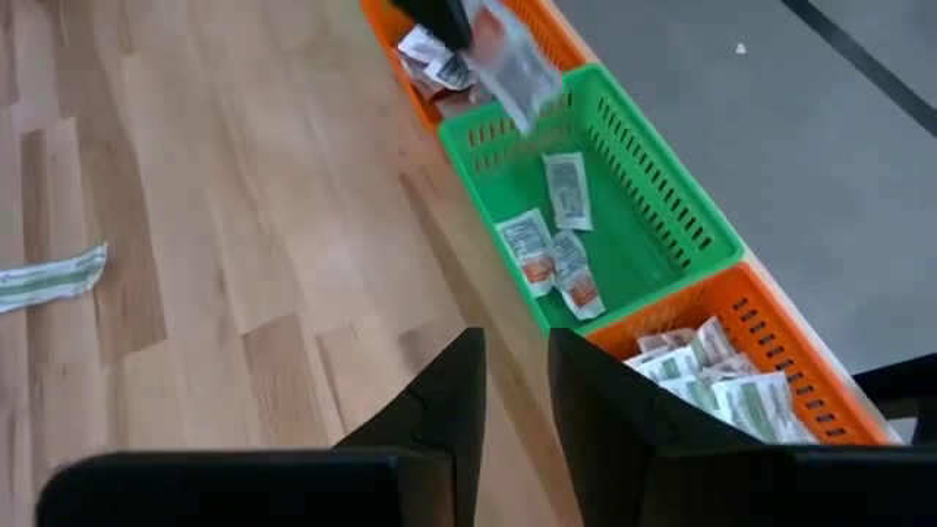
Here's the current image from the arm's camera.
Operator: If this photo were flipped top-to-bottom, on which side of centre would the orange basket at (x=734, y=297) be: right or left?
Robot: right
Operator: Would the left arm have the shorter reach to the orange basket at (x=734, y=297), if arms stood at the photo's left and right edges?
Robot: no
